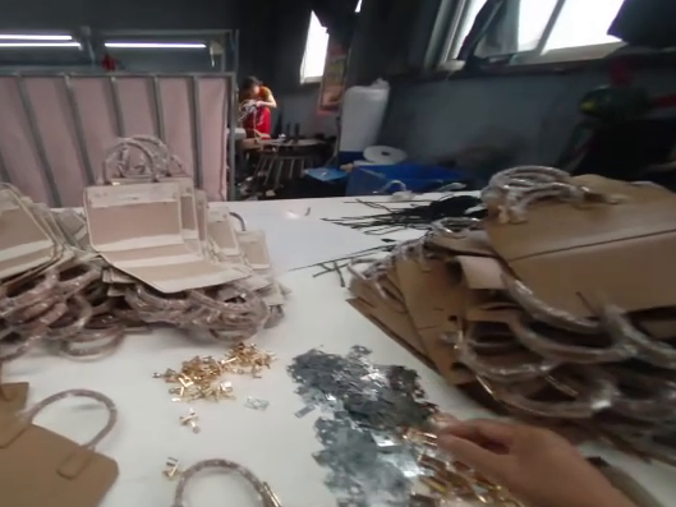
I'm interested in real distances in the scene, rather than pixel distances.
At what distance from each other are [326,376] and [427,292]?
276mm

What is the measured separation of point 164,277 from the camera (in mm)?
611

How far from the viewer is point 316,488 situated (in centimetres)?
39.3

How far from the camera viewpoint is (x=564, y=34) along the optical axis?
2.996 metres

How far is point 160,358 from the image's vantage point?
1.897ft

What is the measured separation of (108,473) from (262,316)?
351mm

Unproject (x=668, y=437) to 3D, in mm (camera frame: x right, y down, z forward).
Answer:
(351, 276, 531)

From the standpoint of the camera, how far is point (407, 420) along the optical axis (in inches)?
20.88

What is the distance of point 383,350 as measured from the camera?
69.2cm

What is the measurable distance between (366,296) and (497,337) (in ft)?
1.035

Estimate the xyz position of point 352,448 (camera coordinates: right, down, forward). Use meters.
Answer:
(0.020, 0.310, 0.465)

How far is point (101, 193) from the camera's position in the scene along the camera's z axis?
65.9 cm

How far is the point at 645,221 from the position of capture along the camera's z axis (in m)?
0.712

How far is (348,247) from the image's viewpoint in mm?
1200

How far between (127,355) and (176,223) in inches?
14.41

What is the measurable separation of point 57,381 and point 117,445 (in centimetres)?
18.7

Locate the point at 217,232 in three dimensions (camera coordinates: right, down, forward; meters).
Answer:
(-0.269, -0.067, 0.893)
